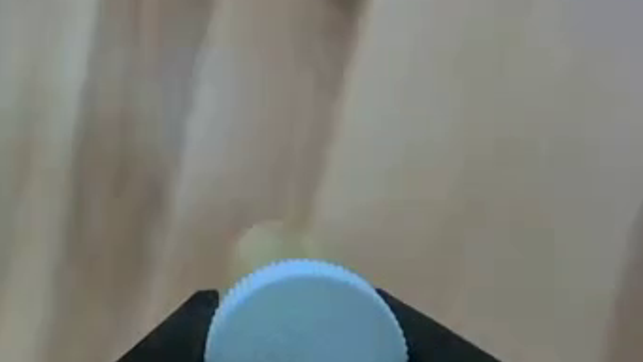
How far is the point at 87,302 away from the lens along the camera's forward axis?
0.605 ft

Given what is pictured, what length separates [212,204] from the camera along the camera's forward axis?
0.602 feet

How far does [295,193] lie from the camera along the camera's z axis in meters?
0.183

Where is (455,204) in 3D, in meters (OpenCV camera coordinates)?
(0.037, 0.007, 0.182)

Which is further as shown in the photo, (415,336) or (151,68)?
(151,68)

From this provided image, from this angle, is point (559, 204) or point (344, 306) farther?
point (559, 204)

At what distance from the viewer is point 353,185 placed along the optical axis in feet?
0.600

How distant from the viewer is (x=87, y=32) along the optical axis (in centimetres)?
18.4

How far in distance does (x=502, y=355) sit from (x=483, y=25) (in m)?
0.094

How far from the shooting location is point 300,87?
18.3 centimetres

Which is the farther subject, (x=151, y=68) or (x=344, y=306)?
(x=151, y=68)

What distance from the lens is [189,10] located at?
0.601ft

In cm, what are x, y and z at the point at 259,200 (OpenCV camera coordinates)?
(-1.9, 0.6, 18.3)

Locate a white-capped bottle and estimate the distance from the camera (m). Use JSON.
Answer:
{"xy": [304, 361], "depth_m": 0.078}

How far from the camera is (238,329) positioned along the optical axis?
7.7 cm

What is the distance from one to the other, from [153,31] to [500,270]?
124mm

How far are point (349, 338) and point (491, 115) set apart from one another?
0.388 feet
